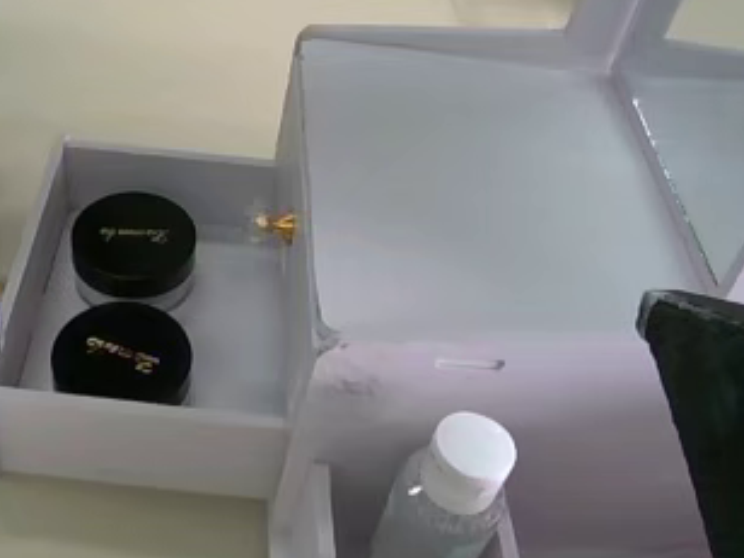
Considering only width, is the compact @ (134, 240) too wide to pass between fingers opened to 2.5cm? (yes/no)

yes

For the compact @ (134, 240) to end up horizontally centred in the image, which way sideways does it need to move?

right

